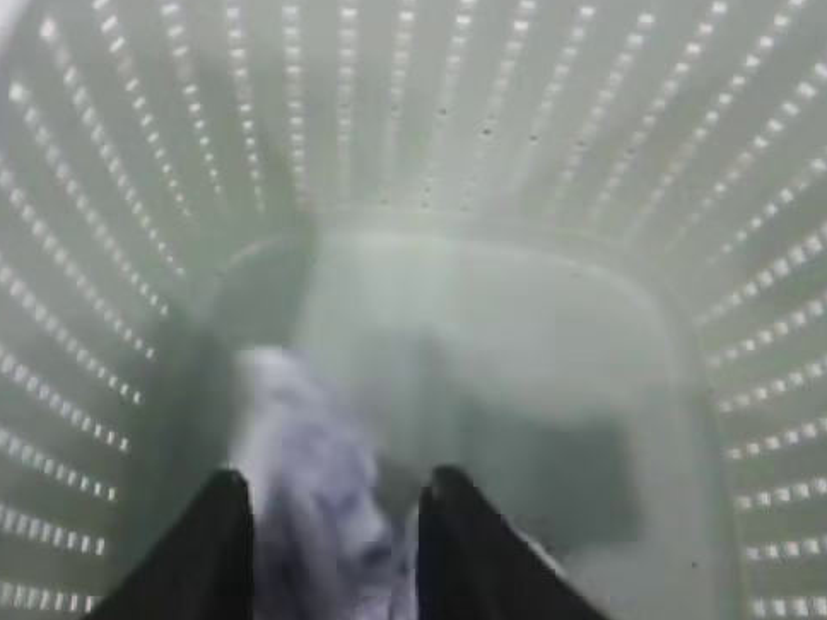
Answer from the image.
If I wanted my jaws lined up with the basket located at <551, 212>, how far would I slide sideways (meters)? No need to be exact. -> right by 0.05 meters
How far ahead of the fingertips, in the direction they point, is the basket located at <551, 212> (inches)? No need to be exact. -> 4 inches
